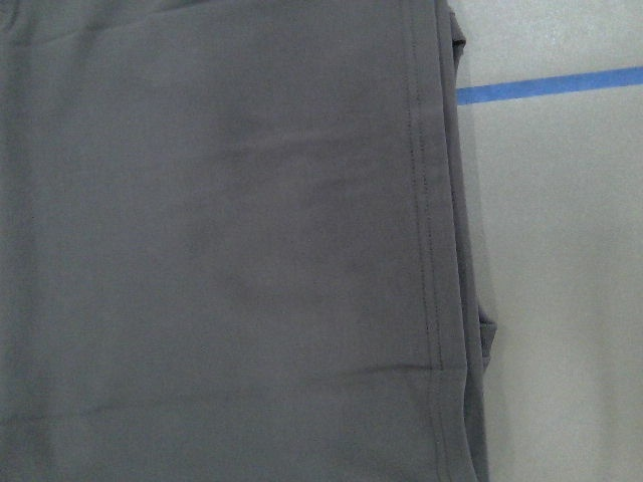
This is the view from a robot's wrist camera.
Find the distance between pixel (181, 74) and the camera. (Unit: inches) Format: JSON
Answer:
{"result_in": 12.9}
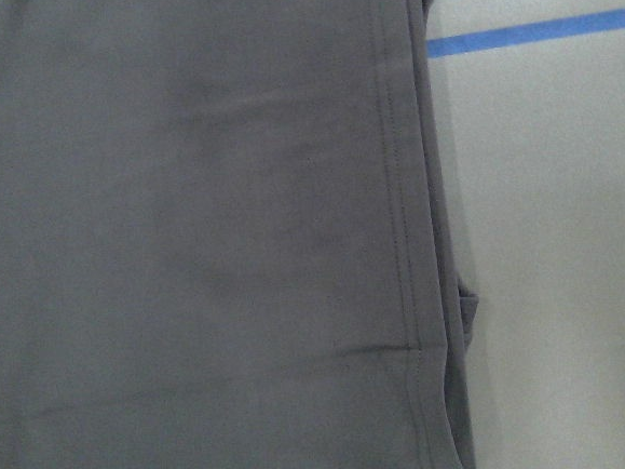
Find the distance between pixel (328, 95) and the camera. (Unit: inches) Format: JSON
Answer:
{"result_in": 11.0}
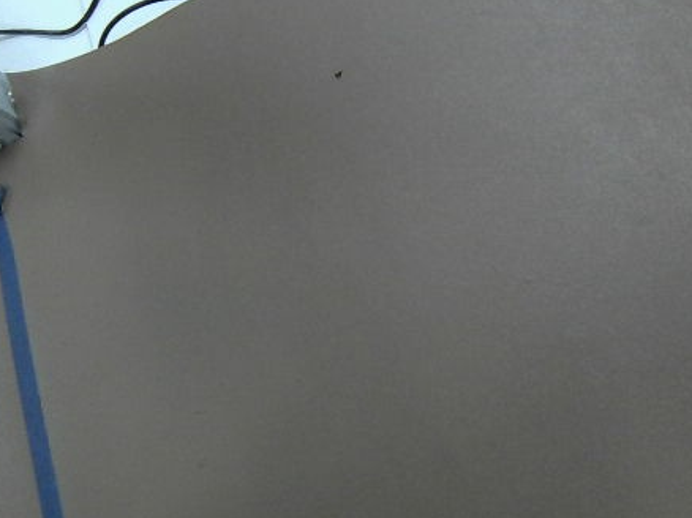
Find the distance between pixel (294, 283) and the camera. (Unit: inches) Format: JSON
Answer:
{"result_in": 12.2}
